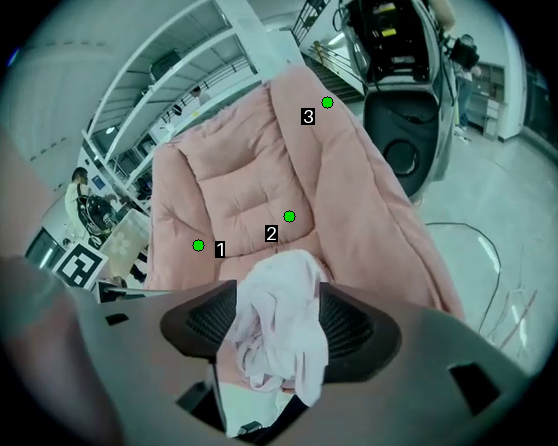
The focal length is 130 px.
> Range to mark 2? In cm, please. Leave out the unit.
38.0
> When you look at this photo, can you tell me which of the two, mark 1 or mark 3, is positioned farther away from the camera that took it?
mark 1
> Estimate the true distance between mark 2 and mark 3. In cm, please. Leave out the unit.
29.4
